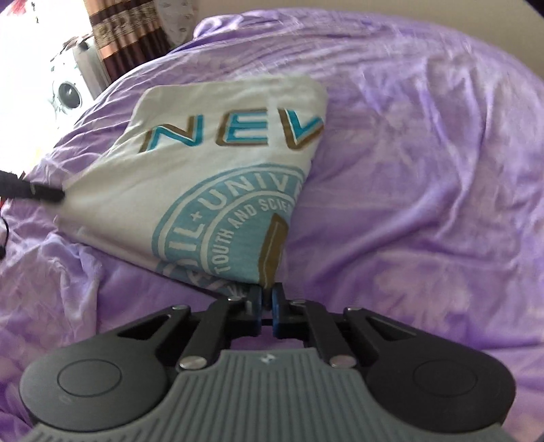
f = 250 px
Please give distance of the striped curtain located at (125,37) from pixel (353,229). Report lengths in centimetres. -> Close to 171.9 cm.
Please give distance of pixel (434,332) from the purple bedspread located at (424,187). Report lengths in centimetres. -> Close to 14.2 cm.
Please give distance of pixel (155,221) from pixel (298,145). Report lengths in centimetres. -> Close to 15.0 cm.
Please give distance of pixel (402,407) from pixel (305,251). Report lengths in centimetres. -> Close to 15.6 cm.
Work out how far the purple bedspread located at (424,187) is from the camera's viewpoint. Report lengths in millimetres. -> About 216 mm from the camera.
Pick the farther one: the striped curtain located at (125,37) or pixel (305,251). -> Looks like the striped curtain located at (125,37).
